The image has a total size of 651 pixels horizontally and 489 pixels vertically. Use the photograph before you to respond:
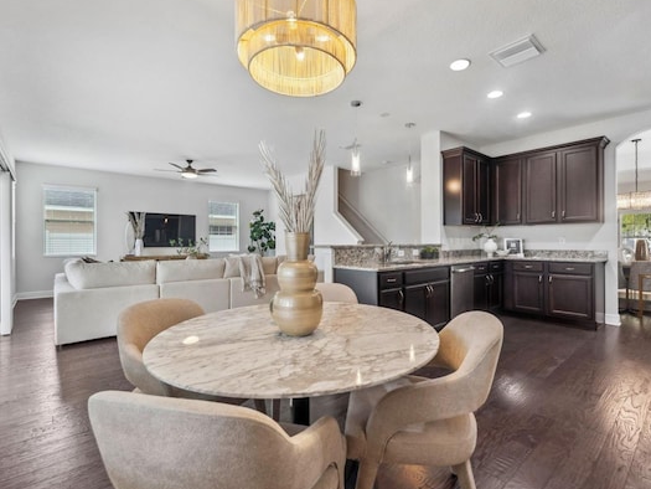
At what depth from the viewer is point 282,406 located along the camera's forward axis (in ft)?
7.64

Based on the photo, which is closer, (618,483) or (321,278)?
(618,483)

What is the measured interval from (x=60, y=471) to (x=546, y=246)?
565cm

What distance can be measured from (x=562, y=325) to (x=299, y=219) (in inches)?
170

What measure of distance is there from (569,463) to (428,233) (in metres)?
3.57

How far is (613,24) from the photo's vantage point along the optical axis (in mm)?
2361

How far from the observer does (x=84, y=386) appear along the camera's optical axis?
8.72 ft

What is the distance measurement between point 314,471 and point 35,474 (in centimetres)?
171

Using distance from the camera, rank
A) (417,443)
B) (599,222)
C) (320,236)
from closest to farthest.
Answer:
1. (417,443)
2. (599,222)
3. (320,236)

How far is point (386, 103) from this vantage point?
3860 mm

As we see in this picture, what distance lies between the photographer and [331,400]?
232 centimetres

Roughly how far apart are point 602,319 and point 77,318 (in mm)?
6169

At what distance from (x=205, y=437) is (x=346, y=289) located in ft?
5.73

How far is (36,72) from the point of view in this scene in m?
3.21

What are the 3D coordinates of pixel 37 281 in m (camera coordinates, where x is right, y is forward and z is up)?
(-5.86, 7.06, -0.75)

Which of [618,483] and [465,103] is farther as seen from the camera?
[465,103]

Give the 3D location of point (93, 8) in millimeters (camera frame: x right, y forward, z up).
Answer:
(-1553, 2315, 1588)

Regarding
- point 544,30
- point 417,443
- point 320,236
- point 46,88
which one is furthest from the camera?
point 320,236

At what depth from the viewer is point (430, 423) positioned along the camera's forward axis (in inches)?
47.1

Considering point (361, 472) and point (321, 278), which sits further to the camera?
point (321, 278)

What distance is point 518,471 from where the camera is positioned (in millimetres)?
1568

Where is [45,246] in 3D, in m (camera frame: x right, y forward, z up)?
(-5.80, 7.16, -0.04)

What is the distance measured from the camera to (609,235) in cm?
421
